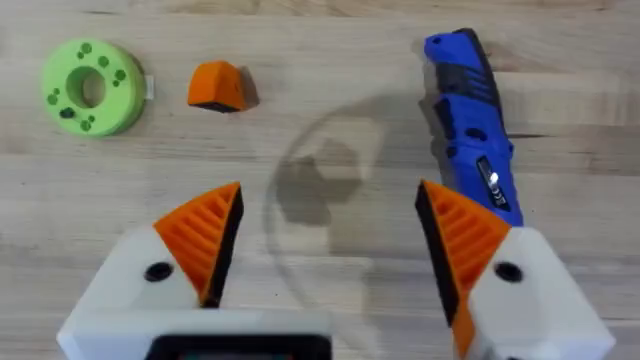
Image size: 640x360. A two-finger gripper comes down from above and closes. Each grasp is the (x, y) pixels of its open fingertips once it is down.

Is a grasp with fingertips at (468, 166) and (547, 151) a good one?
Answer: No

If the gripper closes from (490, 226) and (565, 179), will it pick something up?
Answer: No

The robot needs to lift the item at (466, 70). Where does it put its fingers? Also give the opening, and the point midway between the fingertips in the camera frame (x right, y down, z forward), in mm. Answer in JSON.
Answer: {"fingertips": [[430, 136], [506, 118]], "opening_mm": 69, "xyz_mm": [128, -42, 328]}

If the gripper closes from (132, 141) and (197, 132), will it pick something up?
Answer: No

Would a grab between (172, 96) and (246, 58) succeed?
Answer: Yes

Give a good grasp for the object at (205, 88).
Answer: [[180, 59], [250, 107]]

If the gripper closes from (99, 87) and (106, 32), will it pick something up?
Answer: Yes

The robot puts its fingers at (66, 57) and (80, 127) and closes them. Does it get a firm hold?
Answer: No

